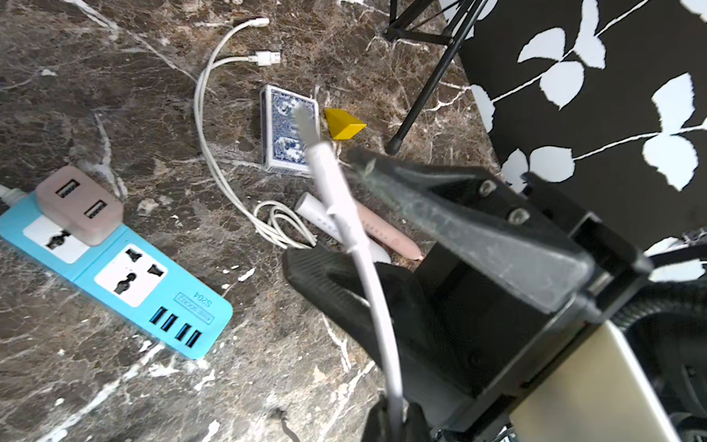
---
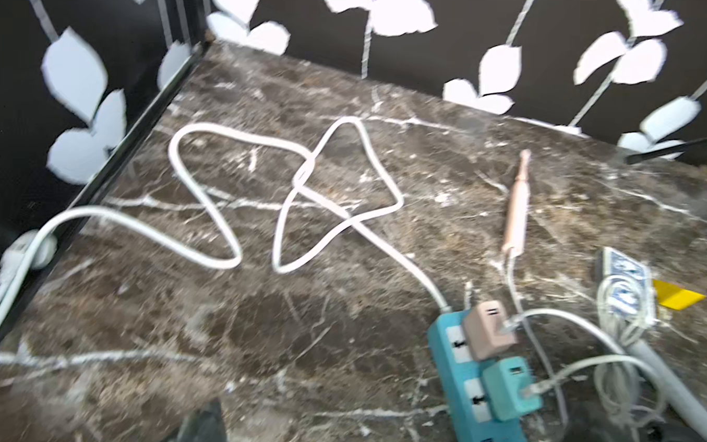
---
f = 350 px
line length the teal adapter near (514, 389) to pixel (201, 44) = 27 inches
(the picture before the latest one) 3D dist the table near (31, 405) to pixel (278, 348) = 7 inches
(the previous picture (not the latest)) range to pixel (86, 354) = 11 inches
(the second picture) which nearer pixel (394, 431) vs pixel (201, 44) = pixel (394, 431)
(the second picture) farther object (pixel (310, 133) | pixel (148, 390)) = pixel (310, 133)
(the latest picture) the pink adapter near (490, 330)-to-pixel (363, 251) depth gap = 5 inches
